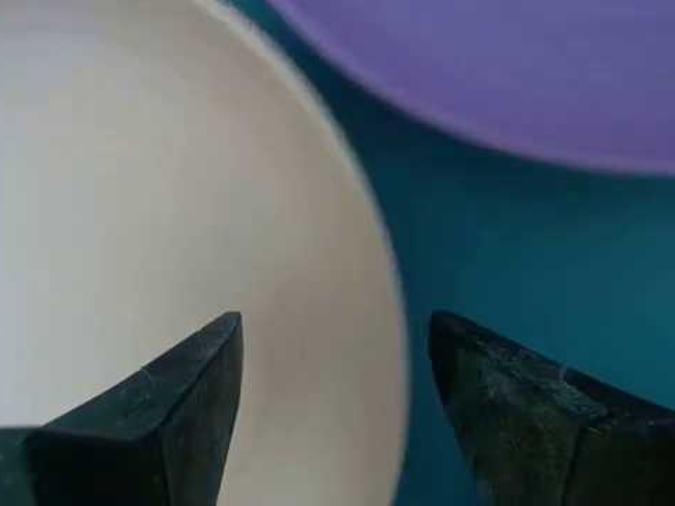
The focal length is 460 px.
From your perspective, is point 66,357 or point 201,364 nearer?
point 201,364

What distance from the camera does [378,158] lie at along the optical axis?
0.117m

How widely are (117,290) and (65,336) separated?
0.022 metres

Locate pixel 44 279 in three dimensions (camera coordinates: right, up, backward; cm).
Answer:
(-8.6, -0.8, -12.6)

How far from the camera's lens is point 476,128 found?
0.097 m

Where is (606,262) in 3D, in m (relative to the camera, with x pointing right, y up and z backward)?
(0.064, -0.002, -0.114)

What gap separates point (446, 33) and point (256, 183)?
57mm

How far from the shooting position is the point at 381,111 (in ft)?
0.382

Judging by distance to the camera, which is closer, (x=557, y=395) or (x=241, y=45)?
(x=557, y=395)

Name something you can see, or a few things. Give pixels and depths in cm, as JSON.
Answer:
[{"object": "plate", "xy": [388, 350], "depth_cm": 11.3}]

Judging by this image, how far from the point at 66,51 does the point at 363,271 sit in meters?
0.102

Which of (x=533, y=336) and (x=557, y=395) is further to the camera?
(x=533, y=336)

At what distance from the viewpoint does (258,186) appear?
118 mm

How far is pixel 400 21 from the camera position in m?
0.104

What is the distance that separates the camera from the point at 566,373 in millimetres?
76

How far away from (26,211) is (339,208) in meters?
0.092

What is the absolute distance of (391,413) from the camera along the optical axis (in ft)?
0.372

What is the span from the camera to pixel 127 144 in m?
0.121
